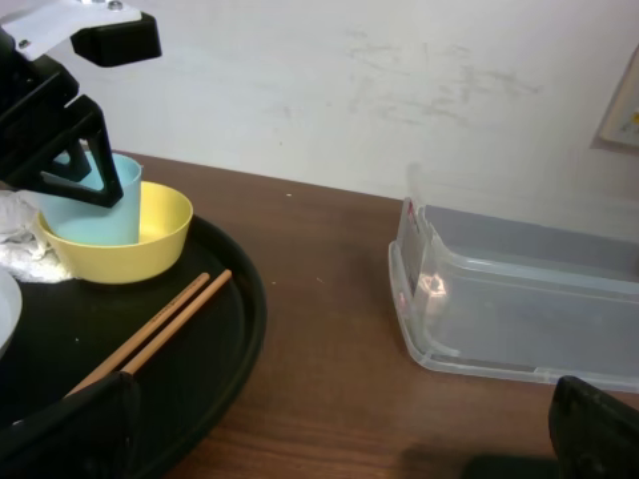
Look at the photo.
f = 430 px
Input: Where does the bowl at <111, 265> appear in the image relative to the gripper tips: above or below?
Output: The bowl at <111, 265> appears above the gripper tips in the image.
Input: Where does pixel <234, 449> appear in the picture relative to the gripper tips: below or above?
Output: Pixel <234, 449> appears below the gripper tips in the picture.
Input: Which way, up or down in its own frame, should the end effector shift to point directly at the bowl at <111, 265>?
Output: Move down.
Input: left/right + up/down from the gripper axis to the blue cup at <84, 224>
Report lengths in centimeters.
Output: Go 19.6 cm left and 5.4 cm down.
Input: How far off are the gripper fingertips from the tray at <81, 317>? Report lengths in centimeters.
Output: The gap is 30.1 cm.
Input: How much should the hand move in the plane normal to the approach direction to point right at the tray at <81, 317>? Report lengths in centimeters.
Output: It's 19.7 cm left and 11.7 cm down in the gripper's frame.
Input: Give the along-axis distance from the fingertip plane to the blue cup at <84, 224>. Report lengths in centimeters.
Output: 22.6 cm from the fingertips.
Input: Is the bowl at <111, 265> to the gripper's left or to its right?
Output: Left, I think.
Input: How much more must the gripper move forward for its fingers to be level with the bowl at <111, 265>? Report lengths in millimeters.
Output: That'd be 225 mm.
